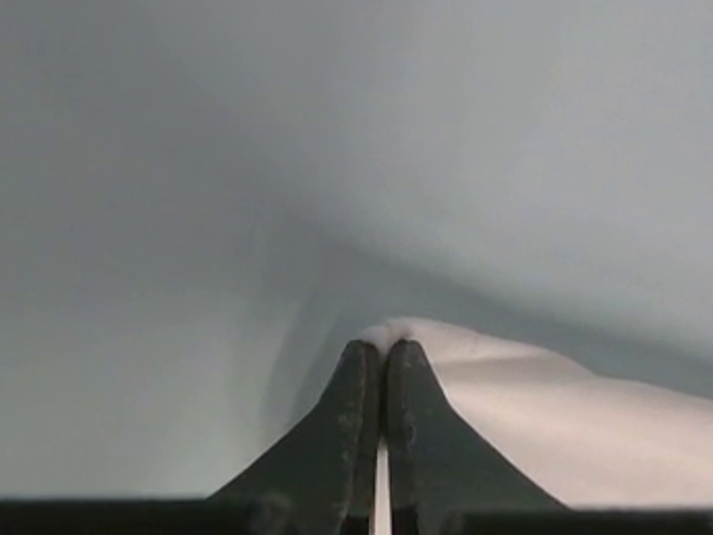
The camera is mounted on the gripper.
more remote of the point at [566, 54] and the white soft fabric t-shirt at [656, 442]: the white soft fabric t-shirt at [656, 442]
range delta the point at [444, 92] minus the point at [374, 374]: 2.8 centimeters
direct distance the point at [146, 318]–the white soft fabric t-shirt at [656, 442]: 12.7 centimeters
